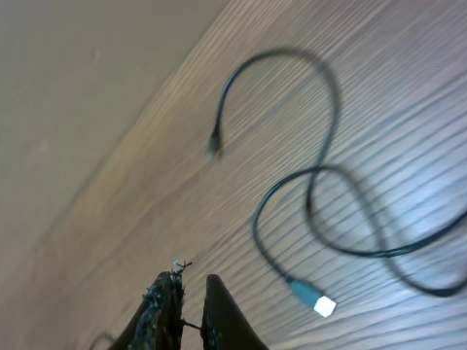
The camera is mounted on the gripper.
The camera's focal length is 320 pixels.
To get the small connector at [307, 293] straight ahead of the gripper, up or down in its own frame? Shift down.
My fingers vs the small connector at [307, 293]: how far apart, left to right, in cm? Just about 10.4 cm right.
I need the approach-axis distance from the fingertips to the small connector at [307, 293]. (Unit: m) About 0.150 m along the axis.
